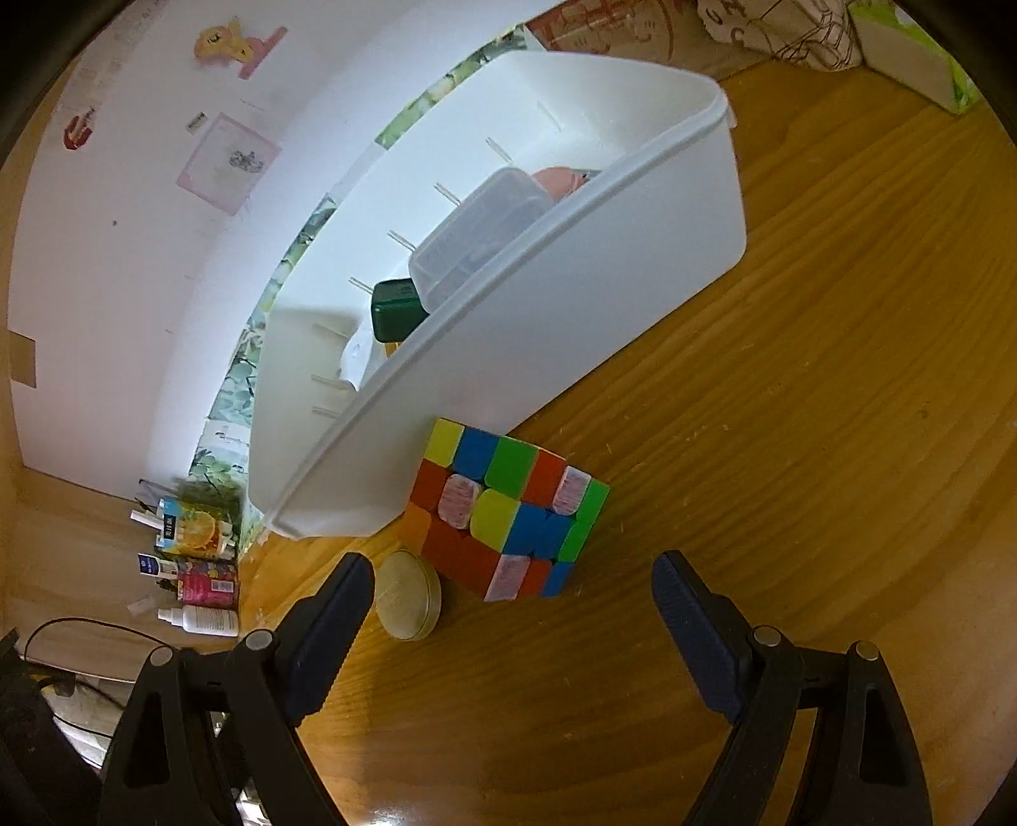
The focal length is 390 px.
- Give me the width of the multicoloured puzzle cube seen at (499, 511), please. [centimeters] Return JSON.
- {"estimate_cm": 7.2}
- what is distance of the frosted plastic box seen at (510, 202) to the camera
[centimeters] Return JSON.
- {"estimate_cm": 11.1}
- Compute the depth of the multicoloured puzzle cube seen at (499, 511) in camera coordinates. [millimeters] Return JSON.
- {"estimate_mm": 125}
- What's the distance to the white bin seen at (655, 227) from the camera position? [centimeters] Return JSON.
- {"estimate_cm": 11.2}
